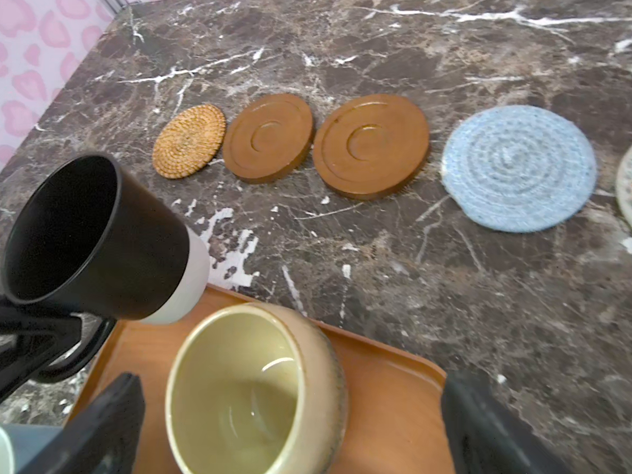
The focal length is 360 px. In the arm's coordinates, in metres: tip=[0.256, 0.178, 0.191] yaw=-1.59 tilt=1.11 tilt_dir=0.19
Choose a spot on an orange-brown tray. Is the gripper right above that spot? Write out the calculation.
Orange-brown tray: at (393, 462)
Where the gripper would land: (392, 423)
Error right in the picture: about -0.003 m
Error up in the picture: about -0.020 m
Picture right, in the arm's axes = (cos(yaw), sin(yaw)) = (cos(-1.59), sin(-1.59)) = (-0.019, -1.000)
Picture up, in the arm's axes = (-sin(yaw), cos(yaw)) = (1.000, -0.019)
Move = error right * picture right + error up * picture up = -0.003 * (-0.019, -1.000) + (-0.020) * (1.000, -0.019) = (-0.020, 0.003) m
Target = tip + move = (0.256, 0.178) + (-0.020, 0.003) = (0.236, 0.181) m
Distance to move = sqrt((-0.020)^2 + 0.003^2) = 0.02022 m
Lined up (within 0.02 m)? 0.02022 >= 0.02, so no
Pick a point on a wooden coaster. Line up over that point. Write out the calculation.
Wooden coaster: at (372, 141)
Where the gripper would land: (392, 423)
Error right in the picture: about 0.018 m, after correcting for the viewing angle (in raw pixels, the point is left of the landing spot)
Error up in the picture: about 0.214 m
Picture right, in the arm's axes = (cos(yaw), sin(yaw)) = (cos(-1.59), sin(-1.59)) = (-0.019, -1.000)
Picture up, in the arm's axes = (-sin(yaw), cos(yaw)) = (1.000, -0.019)
Move = error right * picture right + error up * picture up = 0.018 * (-0.019, -1.000) + 0.214 * (1.000, -0.019) = (0.214, -0.022) m
Target = tip + move = (0.256, 0.178) + (0.214, -0.022) = (0.470, 0.156) m
Distance to move = sqrt(0.214^2 + (-0.022)^2) = 0.215 m
Lined up before the move (within 0.02 m)? 0.215 >= 0.02, so no
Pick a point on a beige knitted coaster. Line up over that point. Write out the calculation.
Beige knitted coaster: at (188, 143)
Where the gripper would land: (392, 423)
Error right in the picture: about -0.203 m
Error up in the picture: about 0.284 m
Picture right, in the arm's axes = (cos(yaw), sin(yaw)) = (cos(-1.59), sin(-1.59)) = (-0.019, -1.000)
Picture up, in the arm's axes = (-sin(yaw), cos(yaw)) = (1.000, -0.019)
Move = error right * picture right + error up * picture up = -0.203 * (-0.019, -1.000) + 0.284 * (1.000, -0.019) = (0.288, 0.198) m
Target = tip + move = (0.256, 0.178) + (0.288, 0.198) = (0.544, 0.376) m
Distance to move = sqrt(0.288^2 + 0.198^2) = 0.349 m
Lined up before the move (within 0.02 m)? 0.349 >= 0.02, so no
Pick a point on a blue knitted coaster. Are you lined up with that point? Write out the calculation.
Blue knitted coaster: at (517, 158)
Where the gripper would land: (392, 423)
Error right in the picture: about 0.125 m
Error up in the picture: about 0.162 m
Picture right, in the arm's axes = (cos(yaw), sin(yaw)) = (cos(-1.59), sin(-1.59)) = (-0.019, -1.000)
Picture up, in the arm's axes = (-sin(yaw), cos(yaw)) = (1.000, -0.019)
Move = error right * picture right + error up * picture up = 0.125 * (-0.019, -1.000) + 0.162 * (1.000, -0.019) = (0.160, -0.128) m
Target = tip + move = (0.256, 0.178) + (0.160, -0.128) = (0.416, 0.050) m
Distance to move = sqrt(0.160^2 + (-0.128)^2) = 0.205 m
Lined up (within 0.02 m)? 0.205 >= 0.02, so no
